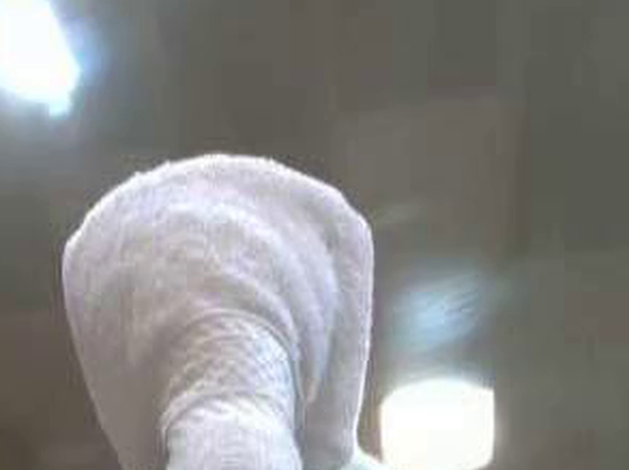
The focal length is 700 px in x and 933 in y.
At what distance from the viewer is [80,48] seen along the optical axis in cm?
120.6

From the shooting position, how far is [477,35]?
3.966 feet

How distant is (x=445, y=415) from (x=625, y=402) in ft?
1.216

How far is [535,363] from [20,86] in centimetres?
114.0

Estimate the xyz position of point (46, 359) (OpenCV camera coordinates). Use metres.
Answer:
(-0.645, 0.224, 1.596)

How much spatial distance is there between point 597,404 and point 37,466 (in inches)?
54.46

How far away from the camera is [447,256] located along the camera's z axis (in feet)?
4.707

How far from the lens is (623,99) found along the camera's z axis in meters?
1.271

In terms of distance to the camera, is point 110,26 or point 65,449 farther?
point 65,449

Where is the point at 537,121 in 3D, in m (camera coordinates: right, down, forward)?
(0.374, -0.145, 1.289)

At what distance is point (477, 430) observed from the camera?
168.0 centimetres

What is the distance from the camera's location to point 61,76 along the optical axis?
1231 millimetres

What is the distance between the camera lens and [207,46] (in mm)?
1206

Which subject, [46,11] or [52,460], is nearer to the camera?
[46,11]

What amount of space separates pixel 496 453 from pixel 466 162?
0.645 metres

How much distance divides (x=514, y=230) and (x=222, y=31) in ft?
2.046

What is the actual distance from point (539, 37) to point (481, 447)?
79.0 centimetres

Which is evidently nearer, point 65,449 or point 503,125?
point 503,125

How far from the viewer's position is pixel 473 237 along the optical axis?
1.411 metres

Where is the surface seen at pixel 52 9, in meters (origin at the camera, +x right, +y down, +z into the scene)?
(-0.456, -0.296, 1.169)

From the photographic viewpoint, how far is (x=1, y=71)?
1.226 m
